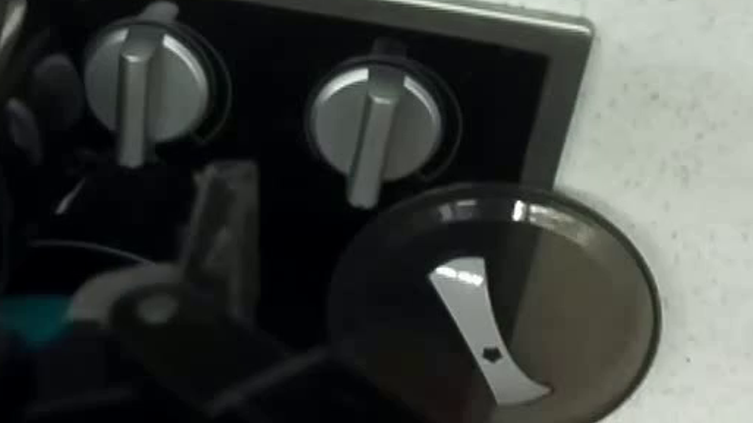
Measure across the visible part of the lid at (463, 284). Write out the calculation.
Actual size ≈ 11.2 cm
Edge pixels: (364, 225), (636, 388)
Size in pixels = sqrt((636 - 364)^2 + (388 - 225)^2) = 317 px
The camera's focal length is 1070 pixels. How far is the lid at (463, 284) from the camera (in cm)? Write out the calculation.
Distance = focal length * actual size / size in pixels = 1070 * 11.2 / 317 = 37.8 cm
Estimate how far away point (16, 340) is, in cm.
11.0
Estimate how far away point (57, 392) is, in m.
0.111
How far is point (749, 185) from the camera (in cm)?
34.7
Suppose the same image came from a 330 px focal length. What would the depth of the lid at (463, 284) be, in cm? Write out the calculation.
Distance = focal length * actual size / size in pixels = 330 * 11.2 / 317 = 11.7 cm
